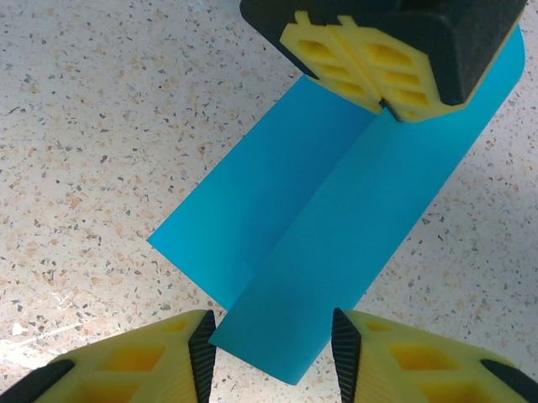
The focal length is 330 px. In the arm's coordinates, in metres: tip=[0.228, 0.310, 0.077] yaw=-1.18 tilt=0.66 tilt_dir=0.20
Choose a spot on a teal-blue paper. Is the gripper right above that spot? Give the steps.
Teal-blue paper: at (351, 226)
Going straight down, the gripper lands at: (272, 324)
Error right in the picture ≈ 0.026 m
Error up in the picture ≈ 0.029 m
Picture right, in the arm's axes = (cos(yaw), sin(yaw)) = (cos(-1.18), sin(-1.18)) = (0.381, -0.925)
Picture up, in the arm's axes = (-sin(yaw), cos(yaw)) = (0.925, 0.381)
Move = error right × picture right + error up × picture up = 0.026 × (0.381, -0.925) + 0.029 × (0.925, 0.381) = (0.037, -0.013) m
New position = tip + move = (0.228, 0.310) + (0.037, -0.013) = (0.265, 0.297) m
Length of the move = √(0.037² + (-0.013)²) = 0.039 m
Lined up (within 0.02 m)? 0.039 ≥ 0.02, so no
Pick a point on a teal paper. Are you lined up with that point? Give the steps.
Teal paper: at (324, 251)
Going straight down, the gripper lands at: (272, 324)
Error right in the picture ≈ 0.016 m
Error up in the picture ≈ 0.021 m
Picture right, in the arm's axes = (cos(yaw), sin(yaw)) = (cos(-1.18), sin(-1.18)) = (0.381, -0.925)
Picture up, in the arm's axes = (-sin(yaw), cos(yaw)) = (0.925, 0.381)
Move = error right × picture right + error up × picture up = 0.016 × (0.381, -0.925) + 0.021 × (0.925, 0.381) = (0.026, -0.007) m
New position = tip + move = (0.228, 0.310) + (0.026, -0.007) = (0.254, 0.303) m
Length of the move = √(0.026² + (-0.007)²) = 0.027 m
Lined up (within 0.02 m)? 0.027 ≥ 0.02, so no
